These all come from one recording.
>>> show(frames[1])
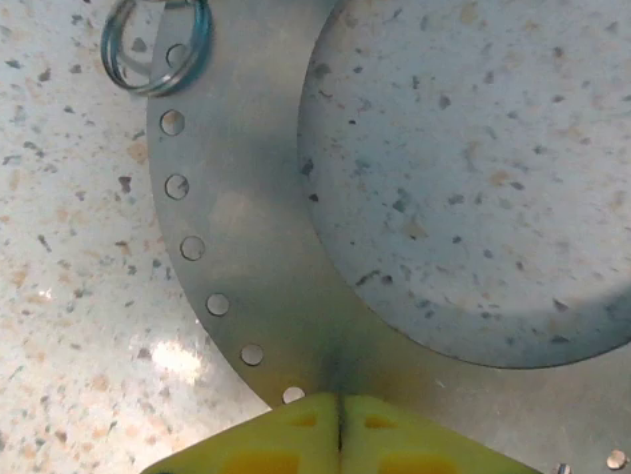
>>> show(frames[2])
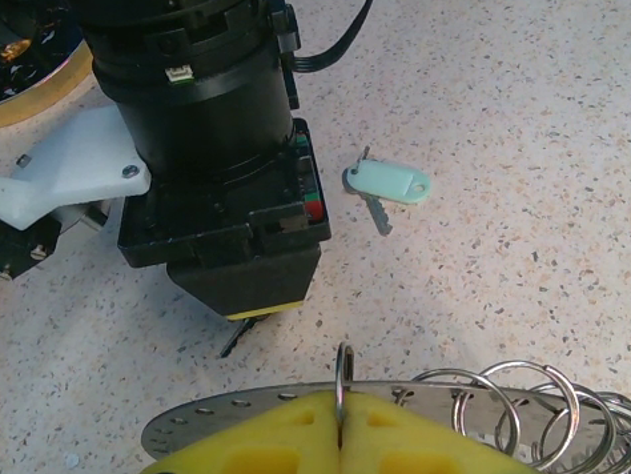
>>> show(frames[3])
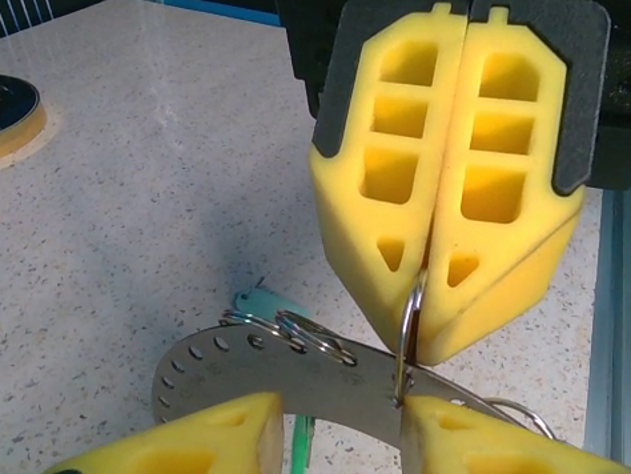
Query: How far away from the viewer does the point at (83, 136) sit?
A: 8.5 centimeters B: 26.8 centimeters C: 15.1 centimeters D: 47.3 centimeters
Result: D: 47.3 centimeters
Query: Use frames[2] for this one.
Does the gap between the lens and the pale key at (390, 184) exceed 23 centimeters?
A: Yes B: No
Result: A: Yes
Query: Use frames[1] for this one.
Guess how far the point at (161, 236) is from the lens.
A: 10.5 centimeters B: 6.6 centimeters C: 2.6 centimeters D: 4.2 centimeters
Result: A: 10.5 centimeters
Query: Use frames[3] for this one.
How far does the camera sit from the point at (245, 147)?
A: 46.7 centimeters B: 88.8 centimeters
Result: A: 46.7 centimeters
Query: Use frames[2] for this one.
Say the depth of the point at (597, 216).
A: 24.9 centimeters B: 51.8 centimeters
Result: A: 24.9 centimeters
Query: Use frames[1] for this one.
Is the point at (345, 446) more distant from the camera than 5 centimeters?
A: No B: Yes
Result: B: Yes
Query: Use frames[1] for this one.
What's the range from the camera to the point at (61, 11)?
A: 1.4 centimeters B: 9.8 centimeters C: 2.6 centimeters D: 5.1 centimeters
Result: B: 9.8 centimeters
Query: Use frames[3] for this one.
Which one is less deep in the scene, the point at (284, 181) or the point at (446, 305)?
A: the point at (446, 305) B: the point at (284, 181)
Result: A: the point at (446, 305)
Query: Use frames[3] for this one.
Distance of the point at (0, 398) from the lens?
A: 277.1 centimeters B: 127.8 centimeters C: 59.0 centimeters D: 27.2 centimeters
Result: D: 27.2 centimeters
